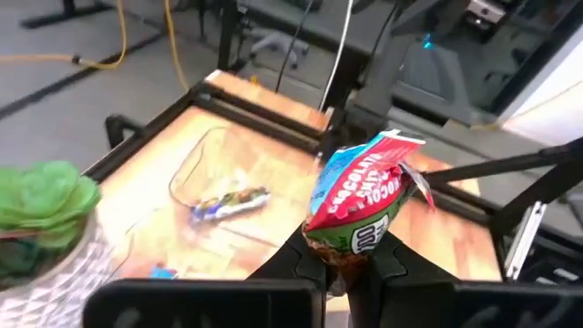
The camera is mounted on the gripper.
Prompt: Find the real distance, not the image one, between the spot at (246, 47) and the spot at (80, 123). Give it in feet. Round it.
Response: 5 ft.

Prompt: Can you tell how far the spot at (513, 189) is from the camera? Give it in feet. Round it.
Response: 8 ft.

Prompt: please estimate depth for the spot at (119, 86)
Give it in feet. Round it.
Response: 7 ft.

Prompt: How much distance lies between the red-and-green wrapped granola bar near (365, 197) and the spot at (433, 239), point to point? Give it in feet. Round it.
Response: 2 ft.

Prompt: What distance separates the spot at (513, 189) from the spot at (197, 264)? Give it in feet. Round it.
Response: 9 ft.

Prompt: Would you say the red-and-green wrapped granola bar near (365, 197) or the spot at (298, 77) is farther from the camera?
Response: The spot at (298, 77).

Prompt: how far apart the spot at (298, 77) and the spot at (119, 86)
Give it in feet. Round it.
Response: 5 ft.

